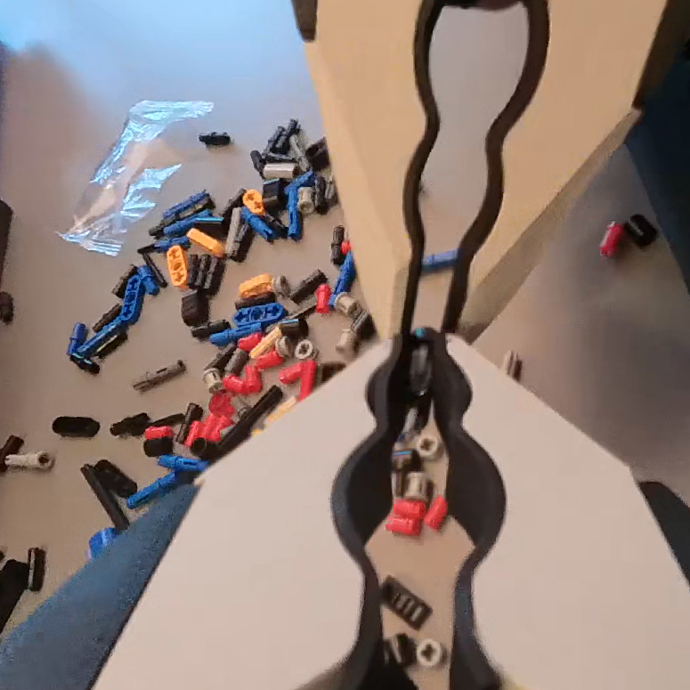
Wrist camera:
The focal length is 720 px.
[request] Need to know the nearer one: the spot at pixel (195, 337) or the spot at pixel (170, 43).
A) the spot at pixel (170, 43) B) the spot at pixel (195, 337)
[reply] B
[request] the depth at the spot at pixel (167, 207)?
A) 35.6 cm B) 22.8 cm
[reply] A
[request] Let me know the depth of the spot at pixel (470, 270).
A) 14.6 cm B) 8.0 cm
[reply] A
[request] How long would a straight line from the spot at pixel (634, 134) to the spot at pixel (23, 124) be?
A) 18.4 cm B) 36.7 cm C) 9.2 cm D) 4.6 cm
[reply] B
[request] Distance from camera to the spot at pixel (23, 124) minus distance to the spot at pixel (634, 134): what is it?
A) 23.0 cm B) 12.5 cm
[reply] A
